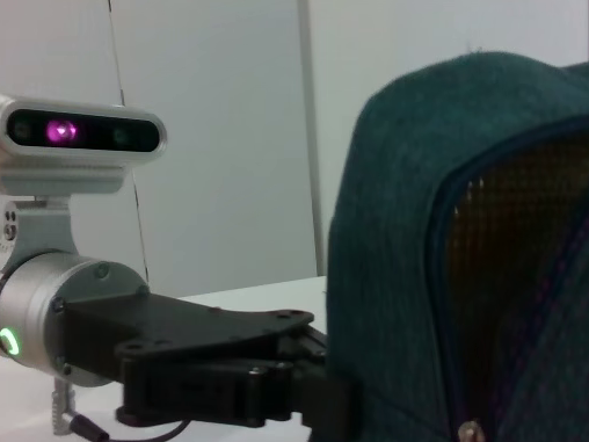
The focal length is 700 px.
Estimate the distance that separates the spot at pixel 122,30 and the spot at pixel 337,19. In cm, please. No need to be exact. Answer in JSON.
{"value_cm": 38}
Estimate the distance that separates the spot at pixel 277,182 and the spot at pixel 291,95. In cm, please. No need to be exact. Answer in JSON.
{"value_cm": 16}
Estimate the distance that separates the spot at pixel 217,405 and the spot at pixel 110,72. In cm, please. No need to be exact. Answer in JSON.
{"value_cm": 111}
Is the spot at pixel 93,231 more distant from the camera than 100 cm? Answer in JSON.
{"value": true}
